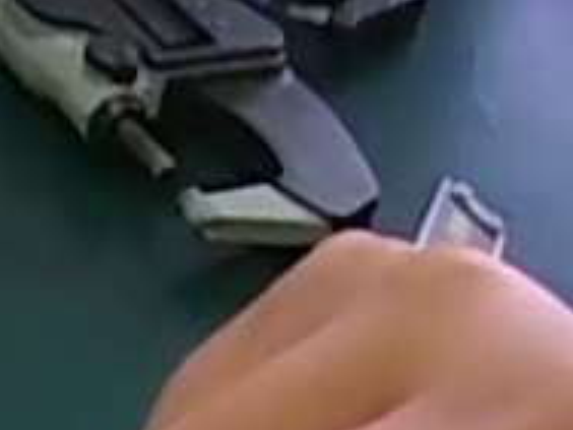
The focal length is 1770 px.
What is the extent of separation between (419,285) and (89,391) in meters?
0.174

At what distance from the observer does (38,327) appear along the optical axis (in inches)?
14.12

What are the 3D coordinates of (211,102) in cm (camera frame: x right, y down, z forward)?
(-1.7, -2.5, 39.5)

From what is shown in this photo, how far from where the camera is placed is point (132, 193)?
37.7 cm

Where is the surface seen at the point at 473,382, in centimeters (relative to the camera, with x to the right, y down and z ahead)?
(1.8, 1.6, 17.4)

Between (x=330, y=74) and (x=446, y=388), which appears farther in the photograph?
(x=330, y=74)

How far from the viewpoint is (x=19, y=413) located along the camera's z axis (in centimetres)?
34.3

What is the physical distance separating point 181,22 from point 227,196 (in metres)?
0.051

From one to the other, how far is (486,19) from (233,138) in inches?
3.88

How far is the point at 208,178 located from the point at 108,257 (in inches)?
1.08

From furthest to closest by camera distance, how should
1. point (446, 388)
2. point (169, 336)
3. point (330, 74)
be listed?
1. point (330, 74)
2. point (169, 336)
3. point (446, 388)

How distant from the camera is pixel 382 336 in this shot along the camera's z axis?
18.3 centimetres

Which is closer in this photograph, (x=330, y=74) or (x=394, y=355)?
(x=394, y=355)

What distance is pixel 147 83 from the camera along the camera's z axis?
1.261 ft

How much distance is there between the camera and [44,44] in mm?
389

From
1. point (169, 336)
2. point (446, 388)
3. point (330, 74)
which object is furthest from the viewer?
point (330, 74)

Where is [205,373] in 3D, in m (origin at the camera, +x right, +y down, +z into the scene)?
(-0.010, 0.019, 0.217)

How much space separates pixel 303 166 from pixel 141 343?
0.054 metres

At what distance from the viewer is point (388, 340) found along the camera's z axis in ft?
0.598

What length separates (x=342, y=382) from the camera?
18.1 cm

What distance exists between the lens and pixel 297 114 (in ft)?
1.305

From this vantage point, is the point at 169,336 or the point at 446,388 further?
the point at 169,336
